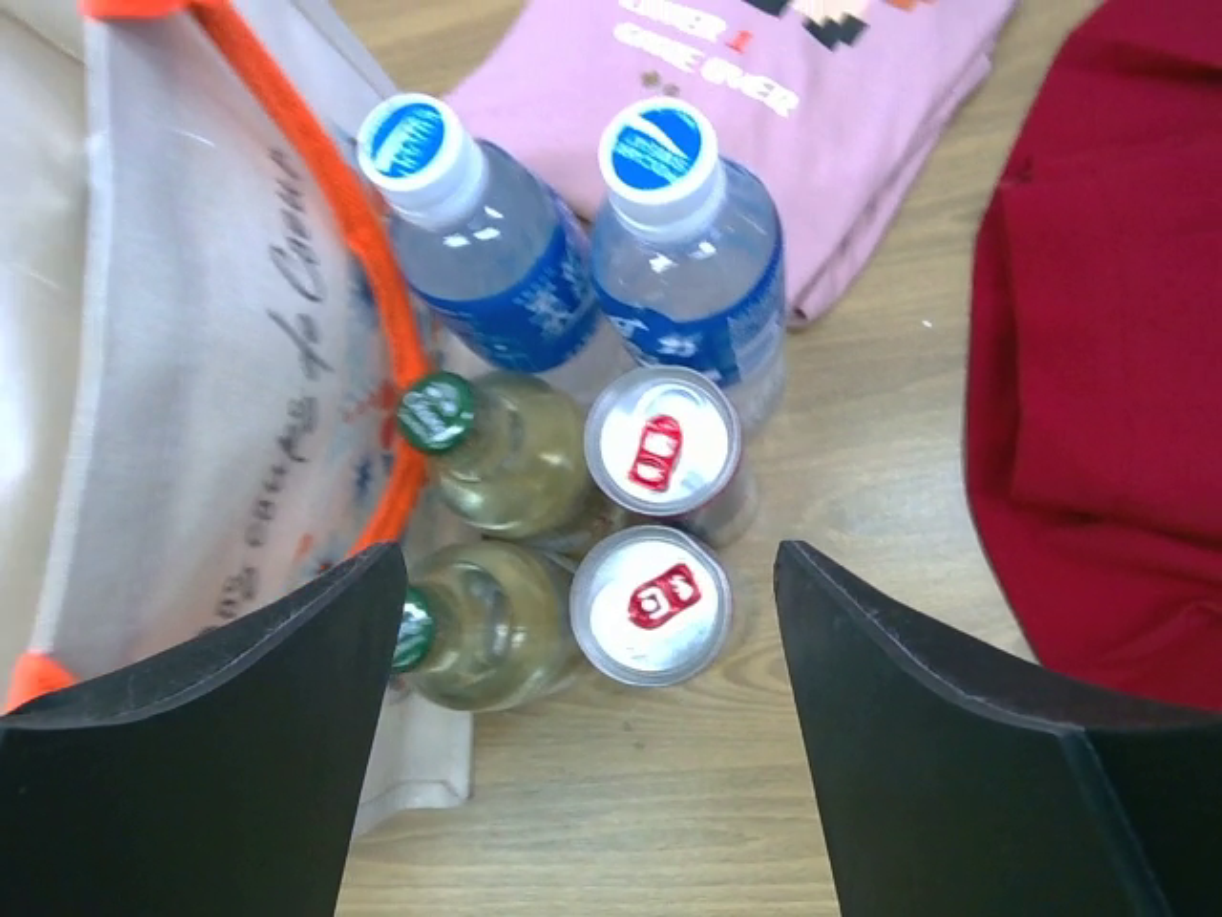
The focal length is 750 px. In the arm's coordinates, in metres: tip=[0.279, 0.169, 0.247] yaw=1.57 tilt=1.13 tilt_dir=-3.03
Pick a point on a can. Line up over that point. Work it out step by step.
Can: pixel (663, 430)
Where the gripper would land: (674, 595)
Offset right in the image ≈ -0.001 m
Offset up in the image ≈ 0.054 m
Image right, in the arm's axes = (cos(yaw), sin(yaw)) = (cos(1.57), sin(1.57)) = (0.001, 1.000)
Image up, in the arm's axes = (-sin(yaw), cos(yaw)) = (-1.000, 0.001)
Move = offset right × image right + offset up × image up = -0.001 × (0.001, 1.000) + 0.054 × (-1.000, 0.001) = (-0.054, -0.001) m
New position = tip + move = (0.279, 0.169) + (-0.054, -0.001) = (0.225, 0.168) m
Length of the move = √((-0.054)² + (-0.001)²) = 0.054 m
Lined up already (within 0.02 m)? 0.054 ≥ 0.02, so no
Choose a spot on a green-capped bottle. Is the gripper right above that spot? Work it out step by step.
Green-capped bottle: pixel (485, 639)
Where the gripper would land: (674, 595)
Offset right in the image ≈ -0.061 m
Offset up in the image ≈ -0.013 m
Image right, in the arm's axes = (cos(yaw), sin(yaw)) = (cos(1.57), sin(1.57)) = (0.001, 1.000)
Image up, in the arm's axes = (-sin(yaw), cos(yaw)) = (-1.000, 0.001)
Move = offset right × image right + offset up × image up = -0.061 × (0.001, 1.000) + (-0.013) × (-1.000, 0.001) = (0.013, -0.061) m
New position = tip + move = (0.279, 0.169) + (0.013, -0.061) = (0.292, 0.108) m
Length of the move = √(0.013² + (-0.061)²) = 0.062 m
Lined up (within 0.02 m)? 0.062 ≥ 0.02, so no
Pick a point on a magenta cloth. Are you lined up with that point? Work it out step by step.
Magenta cloth: pixel (833, 106)
Where the gripper would land: (674, 595)
Offset right in the image ≈ 0.074 m
Offset up in the image ≈ 0.251 m
Image right, in the arm's axes = (cos(yaw), sin(yaw)) = (cos(1.57), sin(1.57)) = (0.001, 1.000)
Image up, in the arm's axes = (-sin(yaw), cos(yaw)) = (-1.000, 0.001)
Move = offset right × image right + offset up × image up = 0.074 × (0.001, 1.000) + 0.251 × (-1.000, 0.001) = (-0.251, 0.074) m
New position = tip + move = (0.279, 0.169) + (-0.251, 0.074) = (0.028, 0.243) m
Length of the move = √((-0.251)² + 0.074²) = 0.262 m
Lined up (within 0.02 m)? 0.262 ≥ 0.02, so no
